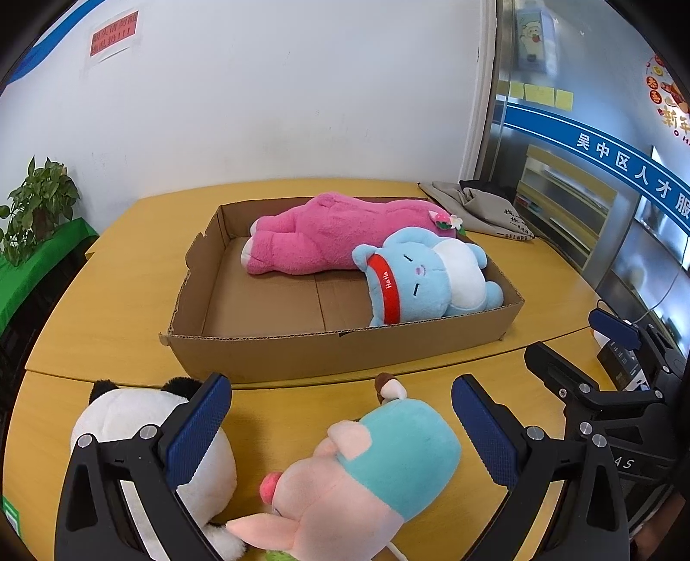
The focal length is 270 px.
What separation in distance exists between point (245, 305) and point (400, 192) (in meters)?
0.685

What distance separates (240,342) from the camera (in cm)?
22.7

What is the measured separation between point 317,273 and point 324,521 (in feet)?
1.229

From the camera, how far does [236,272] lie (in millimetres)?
435

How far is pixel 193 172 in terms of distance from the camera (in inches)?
31.38

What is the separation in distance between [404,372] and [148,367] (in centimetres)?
34.5

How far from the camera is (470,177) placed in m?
1.015

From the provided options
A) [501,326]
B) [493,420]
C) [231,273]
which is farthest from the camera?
[231,273]

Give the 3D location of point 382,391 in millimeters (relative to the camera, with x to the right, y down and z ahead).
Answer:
(34, 97, 218)

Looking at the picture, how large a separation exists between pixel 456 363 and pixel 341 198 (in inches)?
12.31

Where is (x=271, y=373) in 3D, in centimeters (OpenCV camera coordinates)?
(-8.1, 10.1, 27.2)

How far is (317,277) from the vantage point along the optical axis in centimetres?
44.2

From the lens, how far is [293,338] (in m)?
0.237

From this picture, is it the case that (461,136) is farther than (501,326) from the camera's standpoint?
Yes

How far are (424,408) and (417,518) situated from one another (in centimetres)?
12.6

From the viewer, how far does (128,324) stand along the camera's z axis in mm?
324

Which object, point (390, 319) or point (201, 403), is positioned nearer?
point (201, 403)

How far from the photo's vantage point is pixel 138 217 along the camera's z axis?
64.6cm

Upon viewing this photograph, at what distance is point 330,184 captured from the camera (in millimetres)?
875

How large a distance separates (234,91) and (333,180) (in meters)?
0.487

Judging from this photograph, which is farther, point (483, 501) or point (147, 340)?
point (147, 340)

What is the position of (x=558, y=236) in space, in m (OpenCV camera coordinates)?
(0.730, -0.164, 0.687)

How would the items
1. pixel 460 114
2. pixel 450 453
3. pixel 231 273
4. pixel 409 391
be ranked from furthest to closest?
pixel 460 114 → pixel 231 273 → pixel 409 391 → pixel 450 453
